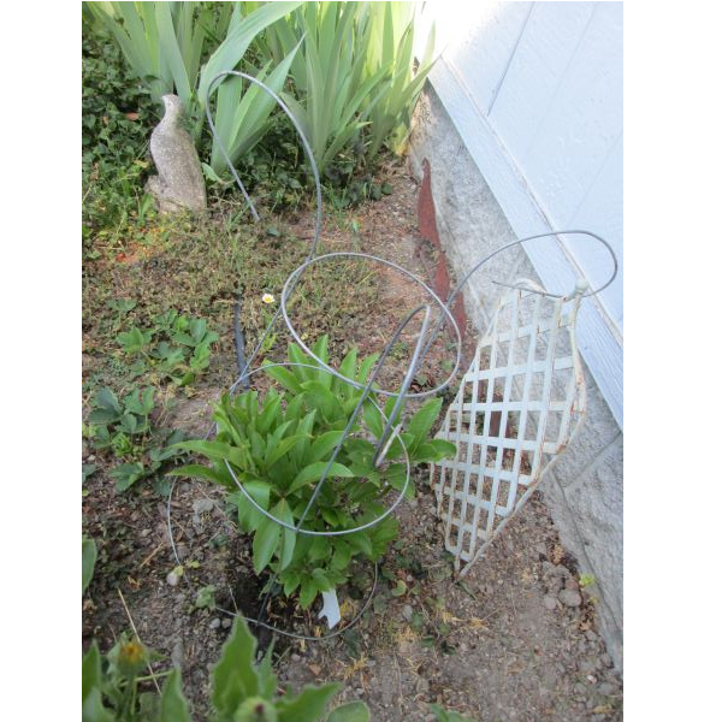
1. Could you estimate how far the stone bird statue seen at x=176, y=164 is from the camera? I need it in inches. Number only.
70.5
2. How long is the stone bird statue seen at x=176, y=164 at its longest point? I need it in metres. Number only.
0.280
